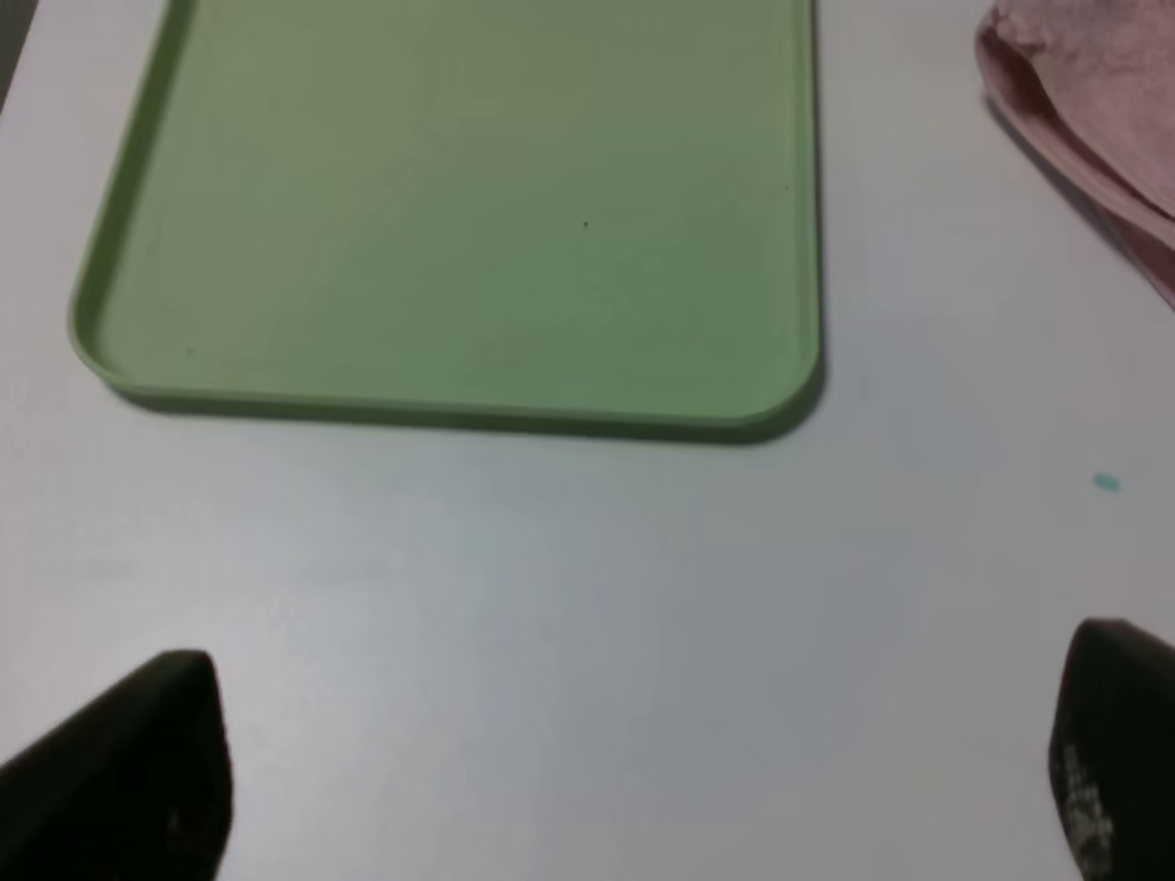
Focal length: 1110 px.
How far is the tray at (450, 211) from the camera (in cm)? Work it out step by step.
True span: about 26.1 cm
Edge pixels: (100, 219), (816, 219)
Span in pixels = 816 - 100 = 716 px
Distance = focal length * true span / span in pixels = 1110 * 26.1 / 716 = 40.5 cm
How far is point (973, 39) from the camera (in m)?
0.439
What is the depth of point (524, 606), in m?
0.350
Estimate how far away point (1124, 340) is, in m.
0.386
